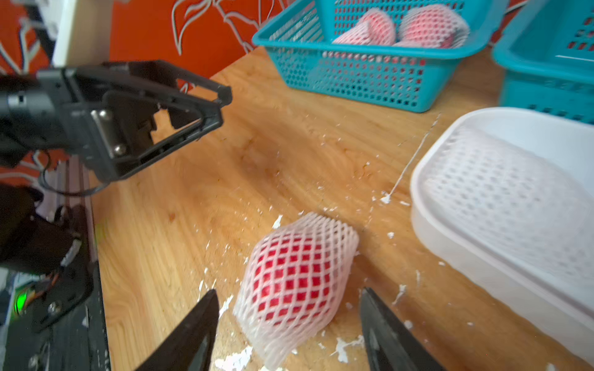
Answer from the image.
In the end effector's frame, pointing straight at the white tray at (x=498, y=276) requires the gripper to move down.
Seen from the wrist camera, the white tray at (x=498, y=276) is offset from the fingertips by 0.147 m to the right.
